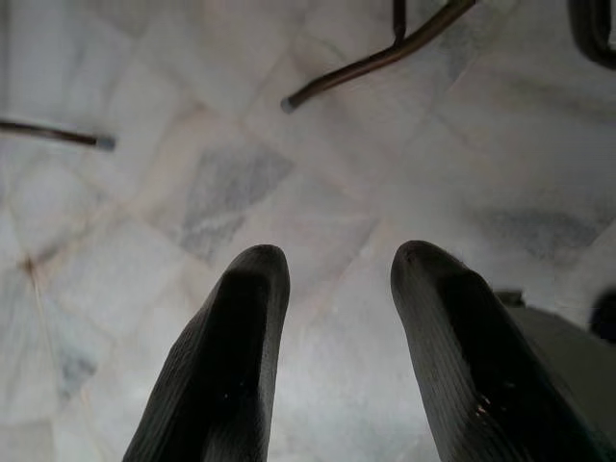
Guess how far pixel (x=274, y=142) is from the lens. Answer in centimetres. Number only.
Answer: 71.0
What is the distance between the camera and pixel (x=81, y=218)? Answer in centimetres. Number only.
Answer: 81.5
Distance of pixel (x=370, y=139) from the lens? Answer in centimetres. Number only.
Answer: 66.9
I'd like the distance from the camera to pixel (x=394, y=108). Answer in centimetres. Number only.
Answer: 66.1
How much distance separates the camera from pixel (x=176, y=200)? Answer in centimetres. Number only.
Answer: 75.8
Need to know the nearer one: pixel (x=293, y=352) or pixel (x=25, y=286).
Answer: pixel (x=293, y=352)
